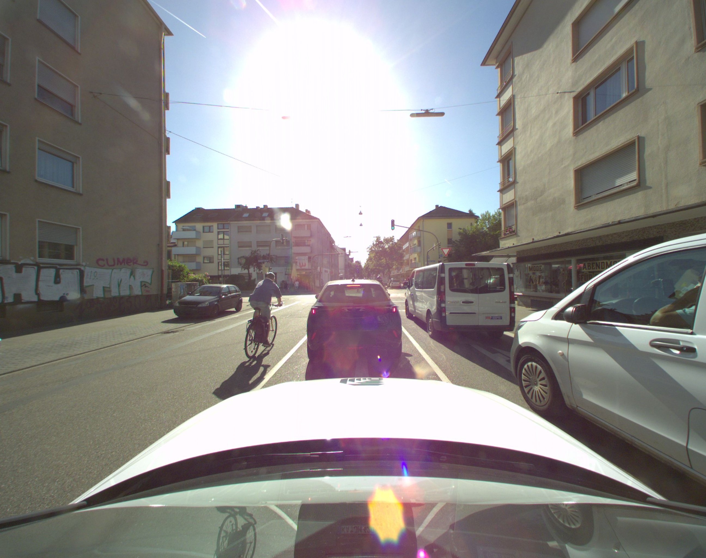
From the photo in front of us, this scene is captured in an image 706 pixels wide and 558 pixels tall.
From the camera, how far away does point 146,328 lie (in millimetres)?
9003

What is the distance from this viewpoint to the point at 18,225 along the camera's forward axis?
27.7 ft

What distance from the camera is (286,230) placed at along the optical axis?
47.6 metres

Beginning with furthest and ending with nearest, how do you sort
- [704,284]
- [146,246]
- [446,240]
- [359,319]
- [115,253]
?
[446,240], [146,246], [115,253], [359,319], [704,284]

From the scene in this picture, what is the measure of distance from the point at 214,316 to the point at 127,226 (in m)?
6.13

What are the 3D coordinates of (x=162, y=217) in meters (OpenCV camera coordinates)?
(-10.72, -3.26, 14.50)

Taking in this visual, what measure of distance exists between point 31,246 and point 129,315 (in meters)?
4.25

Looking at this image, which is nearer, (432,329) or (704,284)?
(704,284)

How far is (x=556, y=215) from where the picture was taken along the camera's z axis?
36.3 ft

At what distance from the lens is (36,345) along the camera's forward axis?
6.68 m

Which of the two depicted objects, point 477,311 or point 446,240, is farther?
point 446,240

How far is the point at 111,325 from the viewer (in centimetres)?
956

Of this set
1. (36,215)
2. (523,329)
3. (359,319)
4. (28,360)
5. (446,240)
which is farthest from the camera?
(446,240)

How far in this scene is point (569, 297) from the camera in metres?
2.73

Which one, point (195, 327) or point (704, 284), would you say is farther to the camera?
point (195, 327)

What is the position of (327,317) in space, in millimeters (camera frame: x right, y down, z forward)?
(-538, 684, 4644)

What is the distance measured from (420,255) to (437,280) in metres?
42.6

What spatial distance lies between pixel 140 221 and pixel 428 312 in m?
14.5

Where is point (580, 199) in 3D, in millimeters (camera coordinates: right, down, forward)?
(8446, -2929, 10041)

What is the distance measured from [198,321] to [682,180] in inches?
618

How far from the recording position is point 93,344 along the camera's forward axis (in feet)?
22.6

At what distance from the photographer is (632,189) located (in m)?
7.96

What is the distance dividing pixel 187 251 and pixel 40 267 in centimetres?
4199
